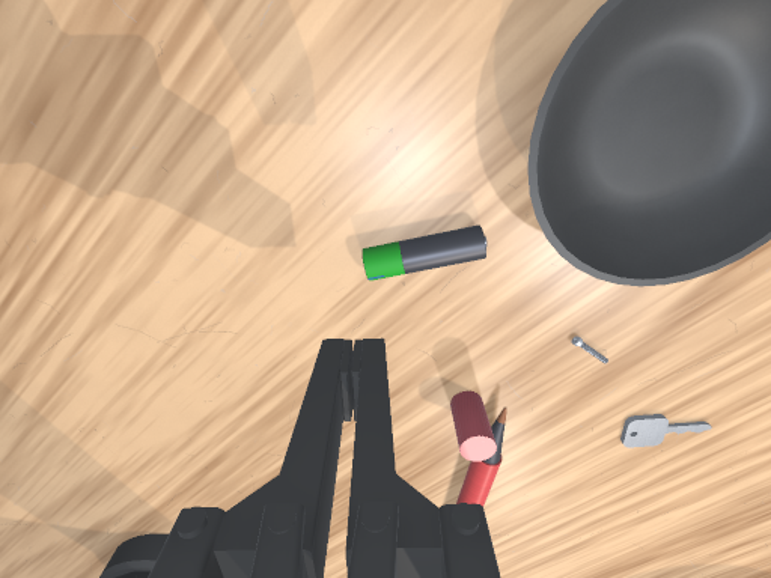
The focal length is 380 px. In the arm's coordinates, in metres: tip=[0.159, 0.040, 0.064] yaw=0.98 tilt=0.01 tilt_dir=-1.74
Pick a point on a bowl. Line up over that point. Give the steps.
Bowl: at (657, 140)
Spot straight below the gripper: (364, 279)
Error right in the picture: about 0.112 m
Error up in the picture: about 0.058 m
Picture right, in the arm's axes = (cos(yaw), sin(yaw)) = (cos(0.98), sin(0.98)) = (0.557, 0.830)
Picture up, in the arm's axes = (-sin(yaw), cos(yaw)) = (-0.830, 0.557)
Move = error right * picture right + error up * picture up = 0.112 * (0.557, 0.830) + 0.058 * (-0.830, 0.557) = (0.014, 0.125) m
New position = tip + move = (0.159, 0.040) + (0.014, 0.125) = (0.173, 0.165) m
Length of the move = sqrt(0.014^2 + 0.125^2) = 0.126 m
Lined up before moving (within 0.02 m)? 0.126 >= 0.02, so no
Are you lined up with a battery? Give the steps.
Battery: at (425, 253)
Spot straight below the gripper: (364, 279)
Error right in the picture: about 0.026 m
Error up in the picture: about 0.017 m
Picture right, in the arm's axes = (cos(yaw), sin(yaw)) = (cos(0.98), sin(0.98)) = (0.557, 0.830)
Picture up, in the arm's axes = (-sin(yaw), cos(yaw)) = (-0.830, 0.557)
Move = error right * picture right + error up * picture up = 0.026 * (0.557, 0.830) + 0.017 * (-0.830, 0.557) = (0.000, 0.031) m
New position = tip + move = (0.159, 0.040) + (0.000, 0.031) = (0.159, 0.071) m
Length of the move = sqrt(0.000^2 + 0.031^2) = 0.031 m
Lined up (within 0.02 m)? 0.031 >= 0.02, so no
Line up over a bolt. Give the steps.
Bolt: at (589, 349)
Spot straight below the gripper: (364, 279)
Error right in the picture: about 0.110 m
Error up in the picture: about -0.038 m
Picture right, in the arm's axes = (cos(yaw), sin(yaw)) = (cos(0.98), sin(0.98)) = (0.557, 0.830)
Picture up, in the arm's axes = (-sin(yaw), cos(yaw)) = (-0.830, 0.557)
Move = error right * picture right + error up * picture up = 0.110 * (0.557, 0.830) + (-0.038) * (-0.830, 0.557) = (0.093, 0.070) m
New position = tip + move = (0.159, 0.040) + (0.093, 0.070) = (0.252, 0.110) m
Length of the move = sqrt(0.093^2 + 0.070^2) = 0.116 m
Lined up before moving (within 0.02 m)? 0.116 >= 0.02, so no
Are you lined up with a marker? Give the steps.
Marker: at (484, 470)
Spot straight below the gripper: (364, 279)
Error right in the picture: about 0.063 m
Error up in the picture: about -0.112 m
Picture right, in the arm's axes = (cos(yaw), sin(yaw)) = (cos(0.98), sin(0.98)) = (0.557, 0.830)
Picture up, in the arm's axes = (-sin(yaw), cos(yaw)) = (-0.830, 0.557)
Move = error right * picture right + error up * picture up = 0.063 * (0.557, 0.830) + (-0.112) * (-0.830, 0.557) = (0.128, -0.010) m
New position = tip + move = (0.159, 0.040) + (0.128, -0.010) = (0.287, 0.030) m
Length of the move = sqrt(0.128^2 + (-0.010)^2) = 0.128 m
Lined up (within 0.02 m)? 0.128 >= 0.02, so no
